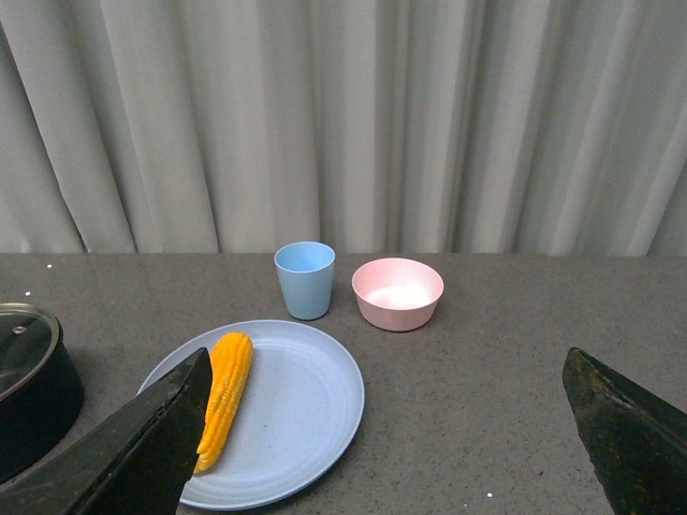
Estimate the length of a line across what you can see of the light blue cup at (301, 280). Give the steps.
Actual size ~ 6.6 cm
Endpoints: (279, 280), (332, 280)
Size in pixels = 332 - 279 = 53 px
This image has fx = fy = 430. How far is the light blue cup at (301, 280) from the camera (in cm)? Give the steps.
Depth = focal length * actual size / size in pixels = 430 * 6.6 / 53 = 53.5 cm
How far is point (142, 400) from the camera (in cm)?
7.6
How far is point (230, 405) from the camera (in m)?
0.399
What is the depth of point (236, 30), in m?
0.542
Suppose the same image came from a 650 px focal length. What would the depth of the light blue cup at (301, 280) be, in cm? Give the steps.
Depth = focal length * actual size / size in pixels = 650 * 6.6 / 53 = 80.9 cm
